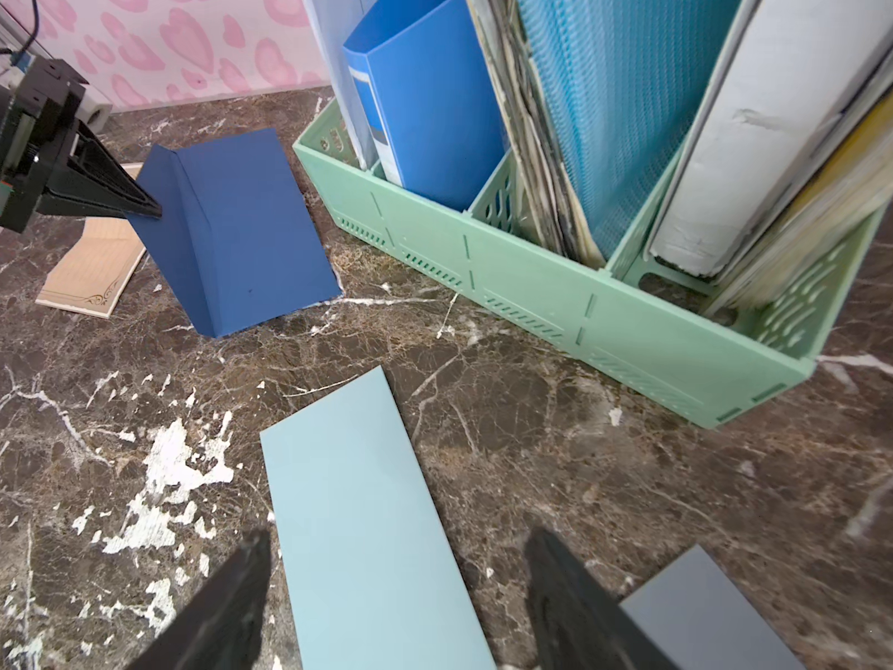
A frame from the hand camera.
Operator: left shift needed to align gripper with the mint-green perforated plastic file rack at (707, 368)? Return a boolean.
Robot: False
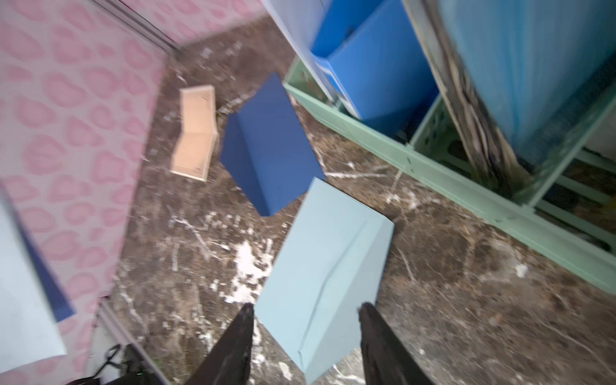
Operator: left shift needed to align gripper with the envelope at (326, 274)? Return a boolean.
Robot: False
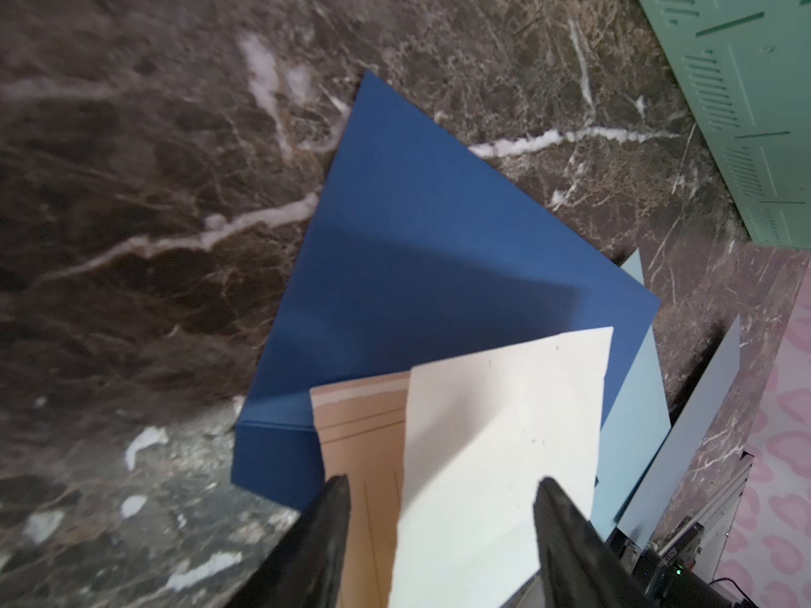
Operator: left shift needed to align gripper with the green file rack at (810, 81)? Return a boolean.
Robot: False
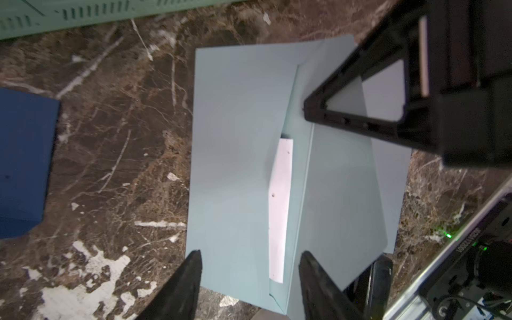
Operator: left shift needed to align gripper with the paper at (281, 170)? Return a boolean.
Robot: False
